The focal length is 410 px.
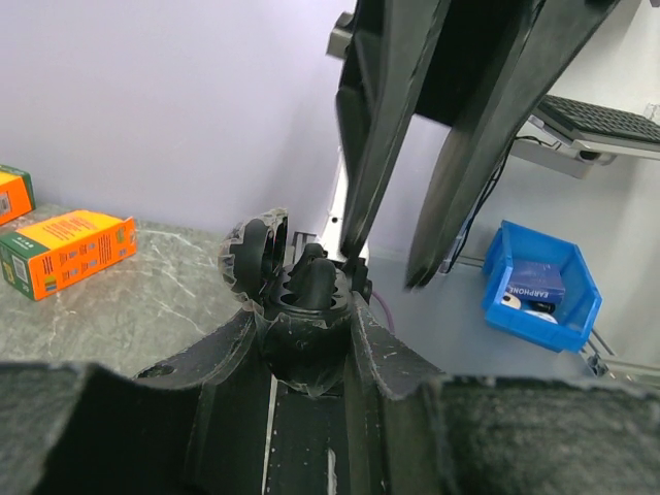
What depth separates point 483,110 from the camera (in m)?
0.108

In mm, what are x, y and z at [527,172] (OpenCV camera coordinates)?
(404, -157, 816)

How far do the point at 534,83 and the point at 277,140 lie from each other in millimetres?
653

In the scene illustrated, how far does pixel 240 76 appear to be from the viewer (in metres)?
0.663

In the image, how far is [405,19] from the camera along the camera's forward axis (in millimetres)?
98

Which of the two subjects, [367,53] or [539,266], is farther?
[539,266]

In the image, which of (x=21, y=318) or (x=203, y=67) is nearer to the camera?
(x=21, y=318)

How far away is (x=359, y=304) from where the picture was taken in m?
0.126

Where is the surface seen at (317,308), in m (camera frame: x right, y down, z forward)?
(-0.003, 0.017, 0.120)

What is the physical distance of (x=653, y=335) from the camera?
102.6cm

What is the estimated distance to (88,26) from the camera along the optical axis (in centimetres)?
62.3

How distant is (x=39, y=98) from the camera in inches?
26.71

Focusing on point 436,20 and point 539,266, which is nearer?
point 436,20

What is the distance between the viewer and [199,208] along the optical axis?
2.581 ft

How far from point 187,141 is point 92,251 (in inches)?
10.14

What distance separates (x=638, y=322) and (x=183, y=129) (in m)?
1.152

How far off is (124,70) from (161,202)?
0.238m

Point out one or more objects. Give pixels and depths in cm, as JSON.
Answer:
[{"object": "black charging case", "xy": [299, 294], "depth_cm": 12.4}]
